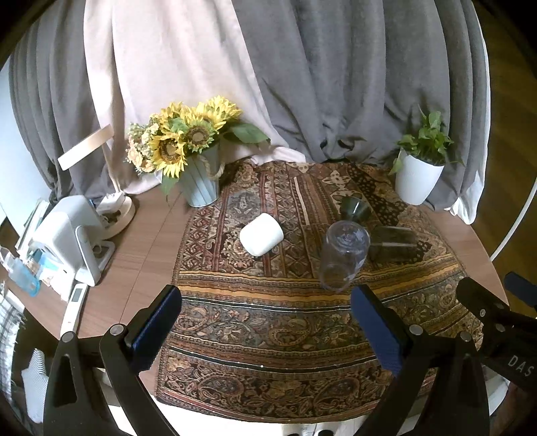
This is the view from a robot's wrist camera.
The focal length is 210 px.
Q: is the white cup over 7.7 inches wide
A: No.
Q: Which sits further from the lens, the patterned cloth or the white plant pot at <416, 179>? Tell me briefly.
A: The white plant pot is further.
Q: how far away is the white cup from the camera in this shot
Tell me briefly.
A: The white cup sits about 15 inches away.
